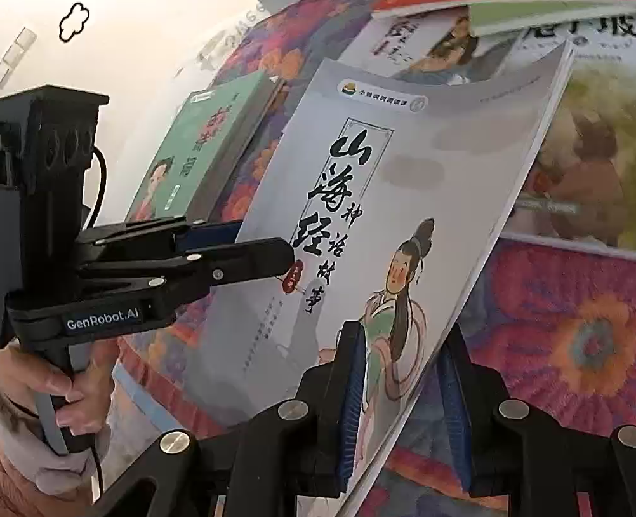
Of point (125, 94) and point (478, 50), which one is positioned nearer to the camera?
point (478, 50)

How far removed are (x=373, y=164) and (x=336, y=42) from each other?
228 millimetres

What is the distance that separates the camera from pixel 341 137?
0.649ft

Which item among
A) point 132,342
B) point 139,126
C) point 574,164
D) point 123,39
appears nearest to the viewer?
point 574,164

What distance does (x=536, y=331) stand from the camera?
0.146 metres

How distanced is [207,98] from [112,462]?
41.5 centimetres

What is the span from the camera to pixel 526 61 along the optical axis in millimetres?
193

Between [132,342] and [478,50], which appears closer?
[478,50]

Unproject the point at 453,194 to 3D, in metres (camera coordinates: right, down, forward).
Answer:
(0.051, -0.025, 0.142)

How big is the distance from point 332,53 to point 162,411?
0.351m

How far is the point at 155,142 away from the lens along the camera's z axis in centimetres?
60.9

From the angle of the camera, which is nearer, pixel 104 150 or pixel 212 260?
pixel 212 260

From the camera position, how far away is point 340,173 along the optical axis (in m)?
0.193

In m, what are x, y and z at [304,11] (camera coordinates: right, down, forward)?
(-0.030, -0.317, 0.439)

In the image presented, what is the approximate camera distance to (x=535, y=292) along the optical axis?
0.500ft

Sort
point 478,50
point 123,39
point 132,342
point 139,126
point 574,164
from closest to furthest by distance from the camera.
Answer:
point 574,164
point 478,50
point 132,342
point 139,126
point 123,39

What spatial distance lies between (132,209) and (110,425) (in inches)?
9.69

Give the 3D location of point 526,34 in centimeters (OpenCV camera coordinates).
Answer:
(13.2, -14.8, 20.0)

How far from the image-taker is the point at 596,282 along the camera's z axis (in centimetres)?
13.5

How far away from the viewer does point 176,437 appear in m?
0.074

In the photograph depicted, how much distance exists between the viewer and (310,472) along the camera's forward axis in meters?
0.070

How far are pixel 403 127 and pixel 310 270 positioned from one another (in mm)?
84

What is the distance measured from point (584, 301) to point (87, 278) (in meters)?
0.221
